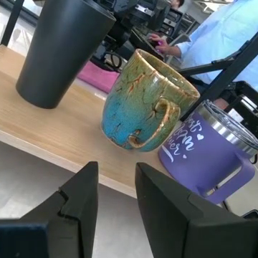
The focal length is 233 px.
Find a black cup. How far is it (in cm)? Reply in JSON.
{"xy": [59, 53], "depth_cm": 23.8}
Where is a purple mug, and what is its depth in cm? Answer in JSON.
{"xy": [209, 146], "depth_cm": 31.4}
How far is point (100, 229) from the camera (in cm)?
25.5
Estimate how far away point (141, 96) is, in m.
0.258
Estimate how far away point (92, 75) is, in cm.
55.2
